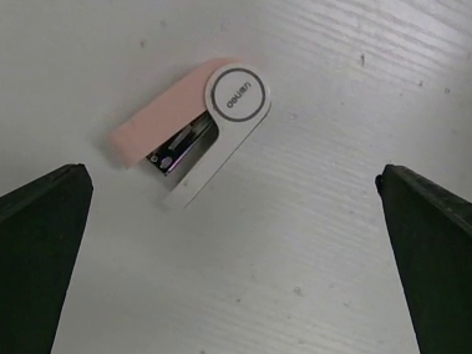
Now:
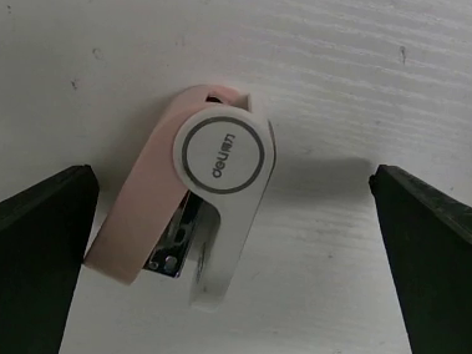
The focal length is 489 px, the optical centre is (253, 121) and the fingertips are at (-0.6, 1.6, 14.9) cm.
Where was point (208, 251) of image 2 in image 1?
[195, 163]
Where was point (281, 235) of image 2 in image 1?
[255, 162]
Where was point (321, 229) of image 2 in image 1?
[285, 165]
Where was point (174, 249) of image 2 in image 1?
[173, 153]
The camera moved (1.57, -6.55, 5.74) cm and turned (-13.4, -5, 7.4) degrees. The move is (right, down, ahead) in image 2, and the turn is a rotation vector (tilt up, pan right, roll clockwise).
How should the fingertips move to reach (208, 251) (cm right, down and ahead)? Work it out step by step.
In image 1: (195, 163)
Lens distortion: small
Corrected for the turn = (195, 163) rotated by (13.4, 5, -7.4) degrees = (236, 53)
Shift in y = 53 - 251 = -198 px
Pixels from centre = 53 - 121 = -68 px
Depth = (focal length * move down - pixels from centre * move ahead) / shift = (489 * (-6.55) - (-68) * 5.74) / (-198) = (-3202.95 - (-390.32)) / (-198) = -2812.63 / (-198) = 14.2 cm
Right of the camera = (x - centre x) * depth / focal length = (208 - 253) * 14.2 / 489 = -1.3 cm
Down from the camera = (y - centre y) * depth / focal length = (251 - 121) * 14.2 / 489 = 3.8 cm
From the fingertips = (right, down, depth) - fingertips = (-1.3, 3.8, 14.2) - (-0.6, 1.6, 14.9) = (-0.7, 2.2, -0.7) cm
Between the fingers? yes
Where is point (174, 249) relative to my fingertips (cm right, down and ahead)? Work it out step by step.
In image 1: (173, 153)
Lens distortion: small
Corrected for the turn = (173, 153) rotated by (13.4, 5, -7.4) degrees = (213, 46)
Shift in y = 46 - 249 = -203 px
Pixels from centre = 46 - 121 = -75 px
Depth = (focal length * move down - pixels from centre * move ahead) / shift = (489 * (-6.55) - (-75) * 5.74) / (-203) = (-3202.95 - (-430.5)) / (-203) = -2772.45 / (-203) = 13.7 cm
Right of the camera = (x - centre x) * depth / focal length = (174 - 253) * 13.7 / 489 = -2.2 cm
Down from the camera = (y - centre y) * depth / focal length = (249 - 121) * 13.7 / 489 = 3.6 cm
From the fingertips = (right, down, depth) - fingertips = (-2.2, 3.6, 13.7) - (-0.6, 1.6, 14.9) = (-1.6, 2.0, -1.2) cm
Between the fingers? yes
